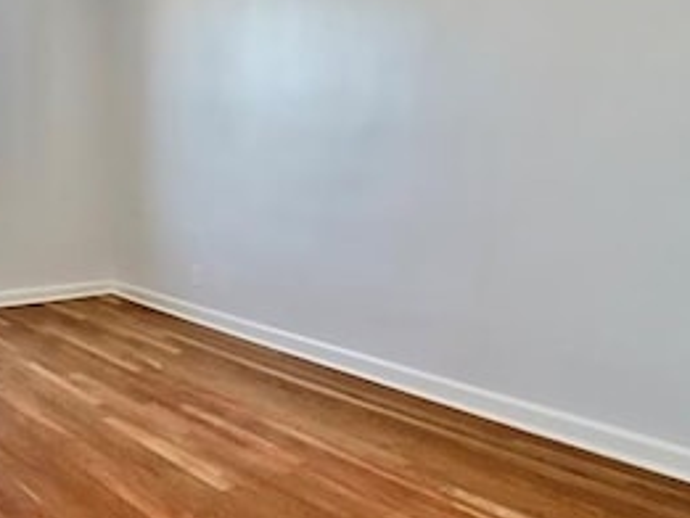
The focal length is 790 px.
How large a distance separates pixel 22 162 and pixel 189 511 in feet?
12.2

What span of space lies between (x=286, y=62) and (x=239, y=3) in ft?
1.96

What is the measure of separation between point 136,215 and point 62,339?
137cm

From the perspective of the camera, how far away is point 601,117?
3.04 m

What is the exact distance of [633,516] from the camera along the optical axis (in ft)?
8.72

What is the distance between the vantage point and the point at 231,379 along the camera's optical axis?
3.91m

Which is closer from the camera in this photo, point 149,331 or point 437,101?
point 437,101

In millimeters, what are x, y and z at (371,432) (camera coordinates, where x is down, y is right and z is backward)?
(689, 87, -3299)

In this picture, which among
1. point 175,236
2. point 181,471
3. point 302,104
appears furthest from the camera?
point 175,236

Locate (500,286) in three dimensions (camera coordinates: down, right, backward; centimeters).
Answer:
(10, 63, -342)

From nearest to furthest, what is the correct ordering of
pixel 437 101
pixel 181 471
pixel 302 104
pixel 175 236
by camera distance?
pixel 181 471
pixel 437 101
pixel 302 104
pixel 175 236

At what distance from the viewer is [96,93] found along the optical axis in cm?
573

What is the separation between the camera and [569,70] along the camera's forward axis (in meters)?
3.11

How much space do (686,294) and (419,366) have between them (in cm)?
126

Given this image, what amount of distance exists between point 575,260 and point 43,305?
3.81m

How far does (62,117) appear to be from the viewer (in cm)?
559

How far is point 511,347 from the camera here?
134 inches

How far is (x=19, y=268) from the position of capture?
5.49 m

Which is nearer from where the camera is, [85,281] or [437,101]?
[437,101]

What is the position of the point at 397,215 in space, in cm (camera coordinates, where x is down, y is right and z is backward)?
(-22, 23, -378)

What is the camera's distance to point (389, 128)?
3.76 m

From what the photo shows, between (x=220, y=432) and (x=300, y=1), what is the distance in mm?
2299

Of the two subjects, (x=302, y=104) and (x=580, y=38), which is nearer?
(x=580, y=38)
